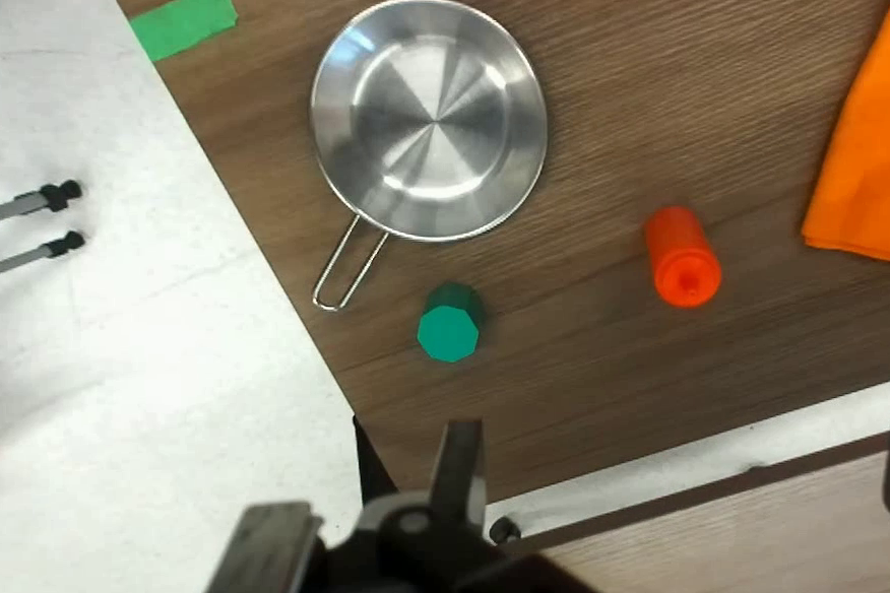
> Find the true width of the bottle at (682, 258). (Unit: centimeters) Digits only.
3.5
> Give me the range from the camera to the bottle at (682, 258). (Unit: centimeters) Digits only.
40.3
